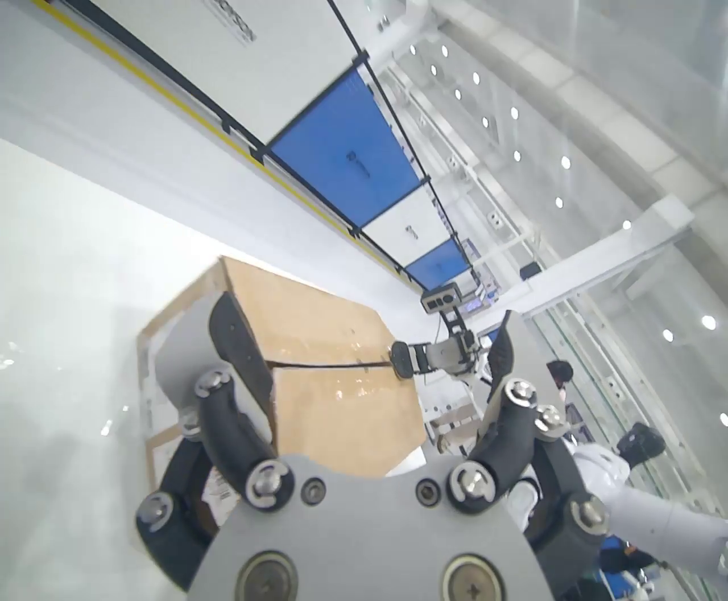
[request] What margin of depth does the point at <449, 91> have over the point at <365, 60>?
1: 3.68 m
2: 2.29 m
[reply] 1
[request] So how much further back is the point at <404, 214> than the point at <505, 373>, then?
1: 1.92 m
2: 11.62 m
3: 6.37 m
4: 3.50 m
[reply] 4
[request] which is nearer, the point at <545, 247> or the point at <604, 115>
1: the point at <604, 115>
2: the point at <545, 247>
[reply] 1
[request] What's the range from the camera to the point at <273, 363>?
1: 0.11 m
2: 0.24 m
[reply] 2
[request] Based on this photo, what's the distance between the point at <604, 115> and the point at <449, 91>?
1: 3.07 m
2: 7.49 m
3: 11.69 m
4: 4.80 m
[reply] 1
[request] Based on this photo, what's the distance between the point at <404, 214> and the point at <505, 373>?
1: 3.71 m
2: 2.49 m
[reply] 1
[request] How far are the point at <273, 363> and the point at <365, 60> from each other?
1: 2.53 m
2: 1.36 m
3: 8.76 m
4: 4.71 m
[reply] 1
